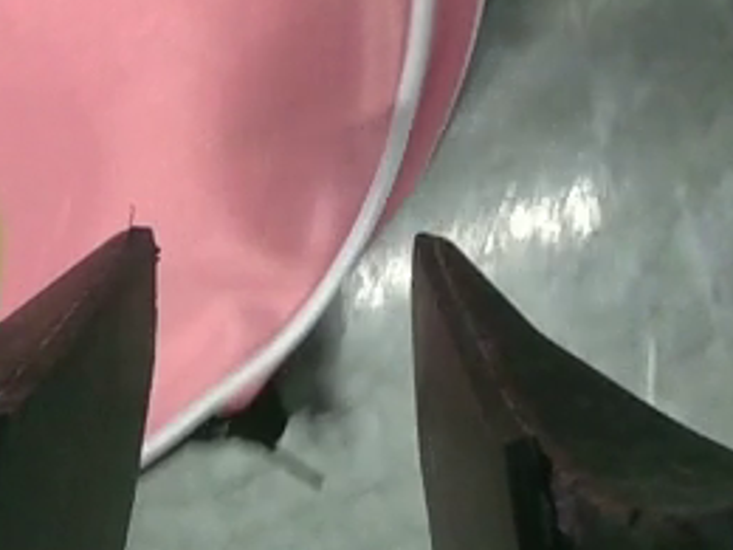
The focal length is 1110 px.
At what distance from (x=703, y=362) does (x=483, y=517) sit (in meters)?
0.117

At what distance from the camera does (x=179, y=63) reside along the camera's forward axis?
0.168m

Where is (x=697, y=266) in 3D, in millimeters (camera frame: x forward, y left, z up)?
(186, -54, 2)

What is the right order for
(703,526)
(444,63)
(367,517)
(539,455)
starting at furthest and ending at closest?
(367,517), (444,63), (539,455), (703,526)

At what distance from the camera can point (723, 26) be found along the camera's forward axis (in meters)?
0.167

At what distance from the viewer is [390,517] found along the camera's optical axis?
0.230 metres

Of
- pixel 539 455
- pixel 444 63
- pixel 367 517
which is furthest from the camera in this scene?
pixel 367 517

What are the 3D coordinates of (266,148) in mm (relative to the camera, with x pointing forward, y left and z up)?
(171, 16, 20)

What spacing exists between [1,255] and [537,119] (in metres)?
0.096

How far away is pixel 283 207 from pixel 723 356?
79mm

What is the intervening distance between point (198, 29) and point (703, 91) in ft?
0.259

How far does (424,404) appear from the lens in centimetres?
13.2

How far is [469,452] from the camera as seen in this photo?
0.093 meters

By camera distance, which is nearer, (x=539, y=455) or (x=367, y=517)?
(x=539, y=455)

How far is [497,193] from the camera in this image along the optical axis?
0.192 m

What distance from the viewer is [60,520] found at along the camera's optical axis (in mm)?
102

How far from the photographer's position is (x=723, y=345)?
191mm

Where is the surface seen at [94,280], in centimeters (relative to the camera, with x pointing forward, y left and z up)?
(12.4, 3.1, 0.0)

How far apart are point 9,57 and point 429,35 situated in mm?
71

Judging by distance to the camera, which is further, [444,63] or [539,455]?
[444,63]

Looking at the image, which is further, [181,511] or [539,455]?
[181,511]

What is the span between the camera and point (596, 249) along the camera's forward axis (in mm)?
190

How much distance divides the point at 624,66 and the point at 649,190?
0.070ft
